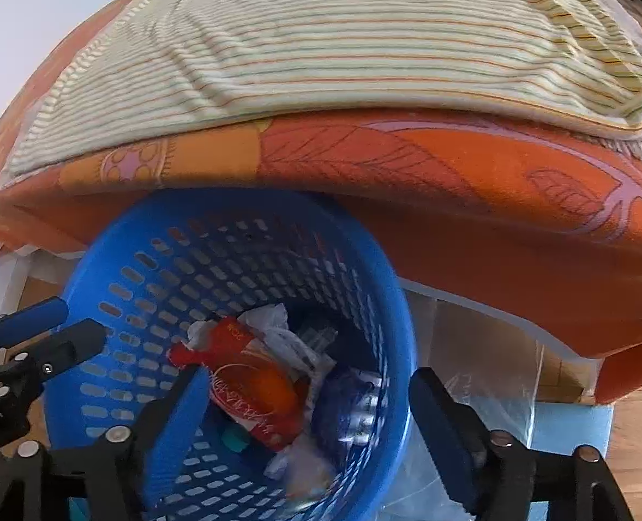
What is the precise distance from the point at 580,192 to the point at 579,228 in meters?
0.014

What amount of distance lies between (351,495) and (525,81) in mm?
199

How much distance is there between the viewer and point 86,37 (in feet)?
1.303

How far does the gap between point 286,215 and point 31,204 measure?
0.745 feet

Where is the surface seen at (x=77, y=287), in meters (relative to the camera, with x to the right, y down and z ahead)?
(-0.184, 0.018, 0.206)

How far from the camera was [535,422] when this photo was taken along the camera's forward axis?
11.85 inches

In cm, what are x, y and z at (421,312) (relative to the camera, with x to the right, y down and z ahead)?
(11.7, 5.9, 37.7)

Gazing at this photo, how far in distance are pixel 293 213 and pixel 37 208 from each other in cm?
26.0

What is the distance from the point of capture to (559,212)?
0.101 metres

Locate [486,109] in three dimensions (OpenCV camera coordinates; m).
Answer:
(0.067, -0.062, 0.115)

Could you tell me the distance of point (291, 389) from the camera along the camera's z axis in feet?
1.031

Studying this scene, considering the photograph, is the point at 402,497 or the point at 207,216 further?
the point at 402,497

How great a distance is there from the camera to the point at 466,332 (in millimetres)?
358

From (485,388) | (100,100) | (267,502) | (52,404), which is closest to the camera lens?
(52,404)

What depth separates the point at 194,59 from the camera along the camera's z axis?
175mm

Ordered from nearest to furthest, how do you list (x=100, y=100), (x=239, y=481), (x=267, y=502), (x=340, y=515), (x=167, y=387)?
(x=340, y=515)
(x=100, y=100)
(x=267, y=502)
(x=239, y=481)
(x=167, y=387)

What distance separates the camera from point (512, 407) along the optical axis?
0.313 meters

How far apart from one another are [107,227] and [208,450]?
0.245 meters

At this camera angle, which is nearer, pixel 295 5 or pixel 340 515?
pixel 340 515

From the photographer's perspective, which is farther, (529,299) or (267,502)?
(267,502)

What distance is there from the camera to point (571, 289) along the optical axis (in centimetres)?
14.7

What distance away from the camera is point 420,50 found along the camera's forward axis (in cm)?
13.5

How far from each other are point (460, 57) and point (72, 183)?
234 millimetres
